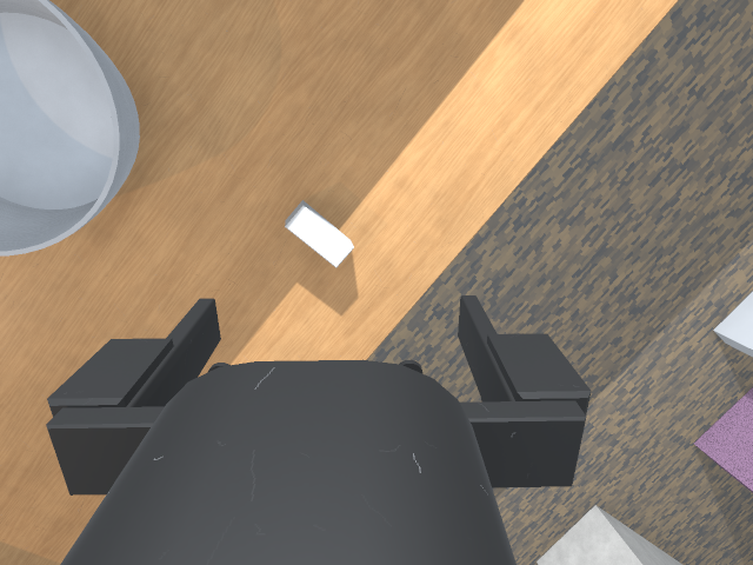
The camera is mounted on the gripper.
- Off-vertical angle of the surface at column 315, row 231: 90 degrees
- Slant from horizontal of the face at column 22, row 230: 81 degrees
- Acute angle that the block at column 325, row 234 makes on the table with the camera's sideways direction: 42 degrees
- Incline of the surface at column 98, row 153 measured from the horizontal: 0 degrees
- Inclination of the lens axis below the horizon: 68 degrees
